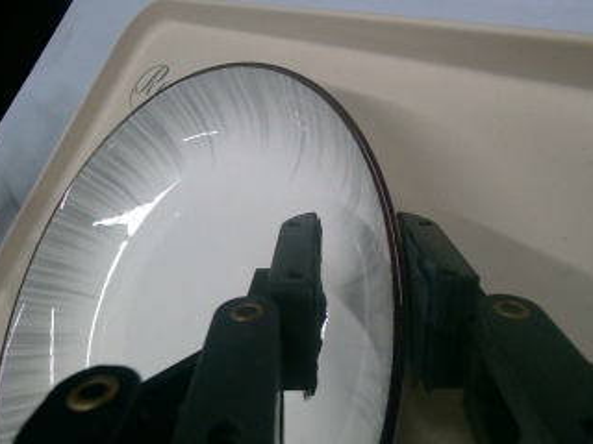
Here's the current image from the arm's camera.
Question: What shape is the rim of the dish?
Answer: Round, appearing oval

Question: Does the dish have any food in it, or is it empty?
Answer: The dish is empty.

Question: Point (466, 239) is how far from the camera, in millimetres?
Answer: About 108 millimetres.

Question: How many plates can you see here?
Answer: There is one plate.

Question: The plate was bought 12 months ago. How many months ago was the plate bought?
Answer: The plate was bought 12 months ago.

